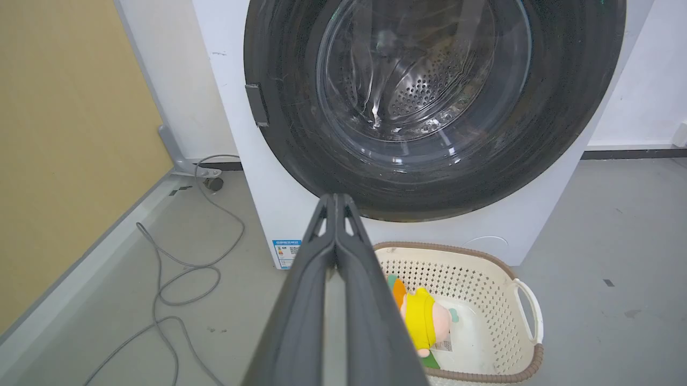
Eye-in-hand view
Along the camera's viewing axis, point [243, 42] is 13.7 inches out.
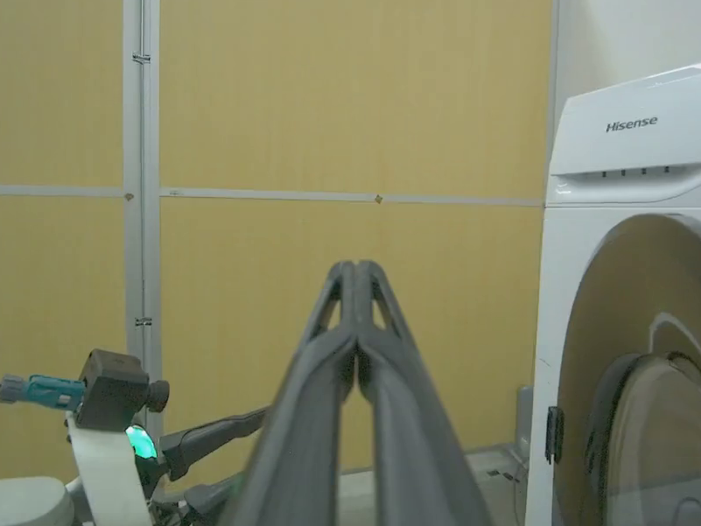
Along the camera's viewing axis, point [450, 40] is 41.3 inches out.
